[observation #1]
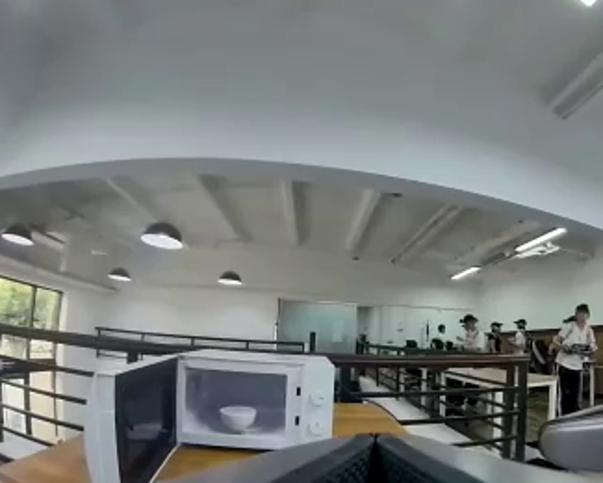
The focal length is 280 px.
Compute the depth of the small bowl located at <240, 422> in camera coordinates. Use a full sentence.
The camera is separated from the small bowl located at <240, 422> by 0.7m.
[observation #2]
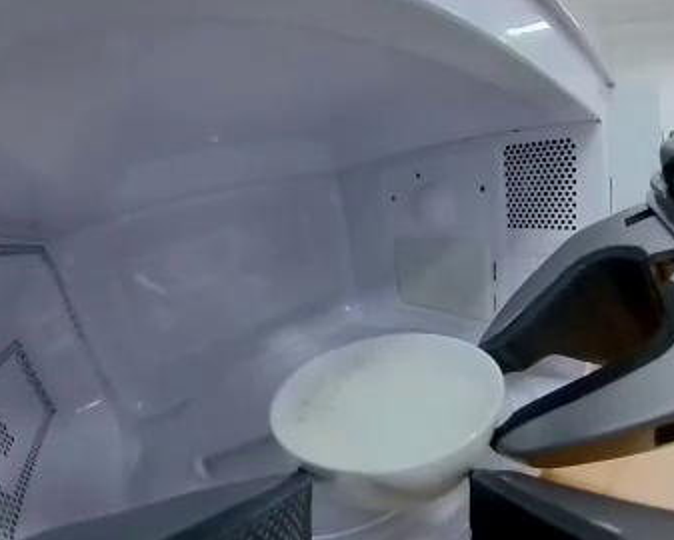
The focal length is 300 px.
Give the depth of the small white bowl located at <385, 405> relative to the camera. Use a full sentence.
From the lens, the small white bowl located at <385, 405> is about 0.1m away.
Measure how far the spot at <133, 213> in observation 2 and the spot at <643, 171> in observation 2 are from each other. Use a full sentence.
The actual distance between the spot at <133, 213> in observation 2 and the spot at <643, 171> in observation 2 is close to 0.4m.
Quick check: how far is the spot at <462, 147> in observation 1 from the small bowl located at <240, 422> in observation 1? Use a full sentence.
From the spot at <462, 147> in observation 1 to the small bowl located at <240, 422> in observation 1 it is 2.2m.
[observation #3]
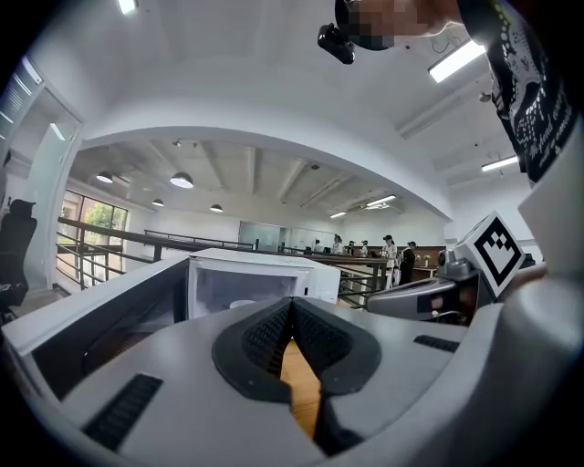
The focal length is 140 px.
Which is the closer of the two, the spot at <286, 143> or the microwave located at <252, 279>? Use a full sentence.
Looking at the spot at <286, 143> and the microwave located at <252, 279>, what sits nearer the lens is the microwave located at <252, 279>.
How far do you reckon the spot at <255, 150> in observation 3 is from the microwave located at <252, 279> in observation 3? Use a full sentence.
Measured point to point, the spot at <255, 150> in observation 3 and the microwave located at <252, 279> in observation 3 are 3.6m apart.
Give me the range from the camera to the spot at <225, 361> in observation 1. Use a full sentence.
The distance between the lens and the spot at <225, 361> in observation 1 is 0.7m.
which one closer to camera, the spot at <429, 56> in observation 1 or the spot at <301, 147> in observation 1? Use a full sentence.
Comparing how far the spot at <429, 56> in observation 1 and the spot at <301, 147> in observation 1 are from the camera, the nearer is the spot at <301, 147> in observation 1.
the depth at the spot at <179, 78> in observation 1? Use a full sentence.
The camera is separated from the spot at <179, 78> in observation 1 by 2.2m.
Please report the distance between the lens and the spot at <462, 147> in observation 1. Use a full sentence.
Along the camera's viewing axis, the spot at <462, 147> in observation 1 is 1.9m out.
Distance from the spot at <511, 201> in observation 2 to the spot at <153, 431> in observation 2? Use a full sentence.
The vector from the spot at <153, 431> in observation 2 to the spot at <511, 201> in observation 2 has a length of 0.3m.
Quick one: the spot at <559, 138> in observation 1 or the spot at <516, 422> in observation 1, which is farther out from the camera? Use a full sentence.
Ranking the spot at <516, 422> in observation 1 and the spot at <559, 138> in observation 1 by depth, the farther comes out as the spot at <559, 138> in observation 1.
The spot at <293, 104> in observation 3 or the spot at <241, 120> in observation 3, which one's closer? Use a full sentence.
In the comparison between the spot at <241, 120> in observation 3 and the spot at <293, 104> in observation 3, the closer to the camera is the spot at <241, 120> in observation 3.
